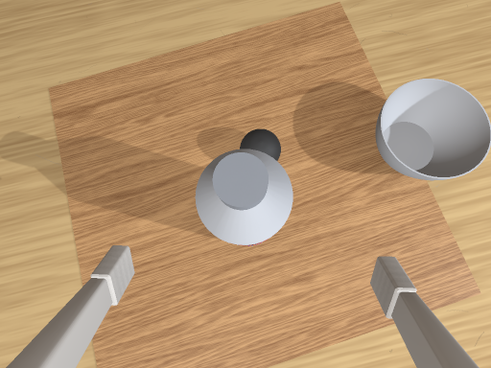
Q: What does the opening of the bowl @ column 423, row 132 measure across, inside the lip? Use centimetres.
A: 9.7
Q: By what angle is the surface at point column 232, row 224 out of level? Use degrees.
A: 55
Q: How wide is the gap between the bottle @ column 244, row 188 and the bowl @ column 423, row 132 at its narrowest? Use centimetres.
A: 10.6
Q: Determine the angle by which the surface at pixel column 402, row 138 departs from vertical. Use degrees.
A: 90
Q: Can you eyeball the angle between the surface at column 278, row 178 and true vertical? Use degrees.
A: 35
